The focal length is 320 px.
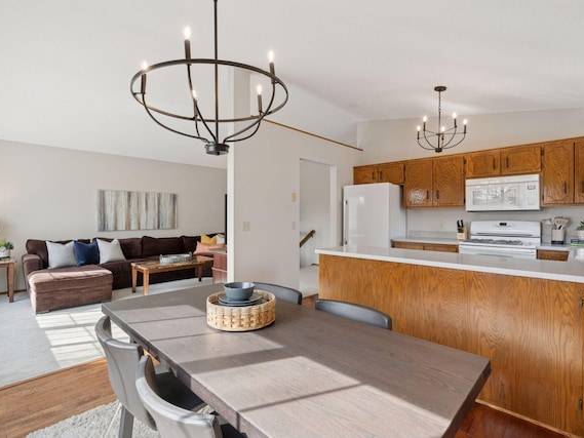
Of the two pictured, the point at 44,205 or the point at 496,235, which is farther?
the point at 44,205

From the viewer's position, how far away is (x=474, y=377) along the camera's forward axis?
100 centimetres

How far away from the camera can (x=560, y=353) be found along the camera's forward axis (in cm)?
177

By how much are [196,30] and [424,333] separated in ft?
9.47

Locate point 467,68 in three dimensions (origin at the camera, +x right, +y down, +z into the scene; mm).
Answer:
(1562, -1341, 2837)

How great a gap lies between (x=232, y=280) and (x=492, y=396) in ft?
7.74

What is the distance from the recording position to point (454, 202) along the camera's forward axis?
449 centimetres

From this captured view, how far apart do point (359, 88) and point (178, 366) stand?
3.49m

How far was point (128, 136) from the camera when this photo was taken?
5309 mm

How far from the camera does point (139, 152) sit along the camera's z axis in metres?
5.99

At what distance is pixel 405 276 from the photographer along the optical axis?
95.9 inches

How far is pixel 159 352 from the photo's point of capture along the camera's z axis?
3.98ft

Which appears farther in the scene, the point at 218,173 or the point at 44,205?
the point at 218,173

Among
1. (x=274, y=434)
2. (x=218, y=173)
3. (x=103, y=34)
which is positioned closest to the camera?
(x=274, y=434)

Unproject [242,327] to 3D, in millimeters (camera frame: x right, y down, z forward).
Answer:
(-214, 474, 1385)

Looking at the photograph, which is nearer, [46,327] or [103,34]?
[103,34]

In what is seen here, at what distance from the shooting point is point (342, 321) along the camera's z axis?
1.53m

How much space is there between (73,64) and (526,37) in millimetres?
3767

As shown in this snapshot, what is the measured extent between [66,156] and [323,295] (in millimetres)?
5044

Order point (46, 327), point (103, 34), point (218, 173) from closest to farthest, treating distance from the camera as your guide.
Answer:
1. point (103, 34)
2. point (46, 327)
3. point (218, 173)

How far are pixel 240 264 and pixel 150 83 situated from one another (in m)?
2.19

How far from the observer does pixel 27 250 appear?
16.2 feet

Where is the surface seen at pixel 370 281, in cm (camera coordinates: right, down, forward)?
(65, 53, 267)
